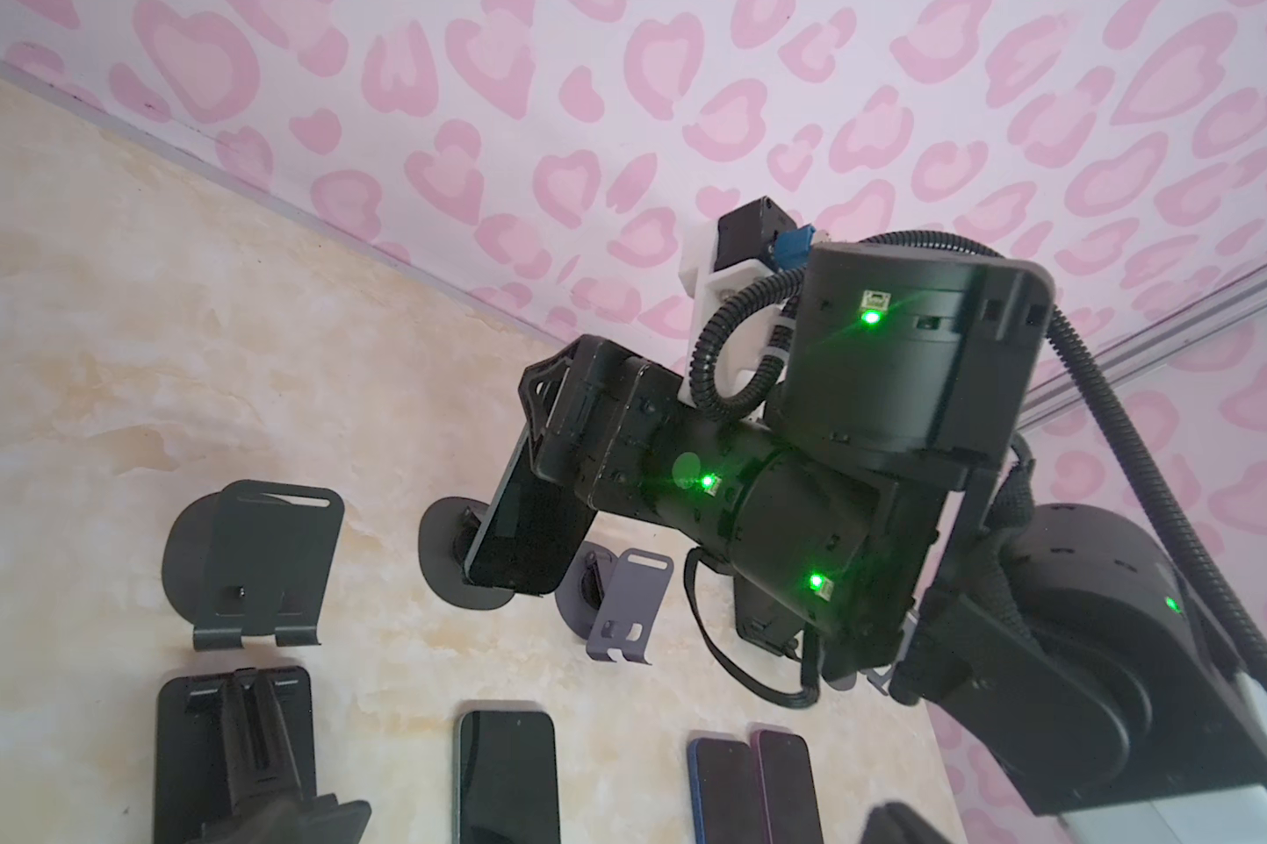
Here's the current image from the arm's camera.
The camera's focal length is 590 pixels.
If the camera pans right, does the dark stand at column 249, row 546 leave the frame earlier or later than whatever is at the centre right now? Earlier.
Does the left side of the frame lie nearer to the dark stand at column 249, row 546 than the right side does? Yes.
